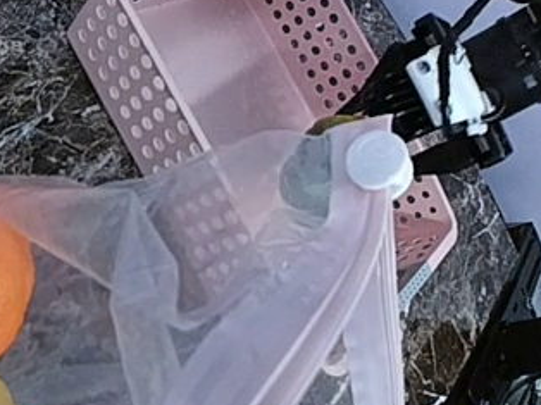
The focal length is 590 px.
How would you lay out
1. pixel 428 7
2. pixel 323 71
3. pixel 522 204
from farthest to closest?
pixel 522 204 > pixel 428 7 > pixel 323 71

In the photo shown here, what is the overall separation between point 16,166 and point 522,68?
0.314m

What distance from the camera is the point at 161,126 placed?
0.352 metres

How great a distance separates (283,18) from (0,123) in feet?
0.872

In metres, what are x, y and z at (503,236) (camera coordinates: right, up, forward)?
(0.301, -0.044, 0.722)

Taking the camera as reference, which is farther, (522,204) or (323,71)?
(522,204)

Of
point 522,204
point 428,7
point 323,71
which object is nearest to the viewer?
point 323,71

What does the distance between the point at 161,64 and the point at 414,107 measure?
142 mm

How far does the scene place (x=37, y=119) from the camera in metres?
0.352

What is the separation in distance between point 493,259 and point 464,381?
0.168 metres

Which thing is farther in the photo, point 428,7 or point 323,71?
point 428,7

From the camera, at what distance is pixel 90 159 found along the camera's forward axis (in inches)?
14.59

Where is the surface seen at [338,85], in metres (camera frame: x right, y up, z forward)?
(0.059, 0.098, 0.496)

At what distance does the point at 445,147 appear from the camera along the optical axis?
13.63 inches

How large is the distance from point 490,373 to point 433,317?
11.4 cm

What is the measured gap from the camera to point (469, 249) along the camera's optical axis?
2.147 ft

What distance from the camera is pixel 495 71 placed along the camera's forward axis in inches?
13.40

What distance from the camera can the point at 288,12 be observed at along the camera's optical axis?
0.494 m

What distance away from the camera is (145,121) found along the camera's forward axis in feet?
1.182

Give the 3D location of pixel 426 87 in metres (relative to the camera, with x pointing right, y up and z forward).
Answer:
(0.081, 0.058, 0.294)

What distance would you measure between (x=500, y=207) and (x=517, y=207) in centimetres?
2.6

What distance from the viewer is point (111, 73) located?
0.362m
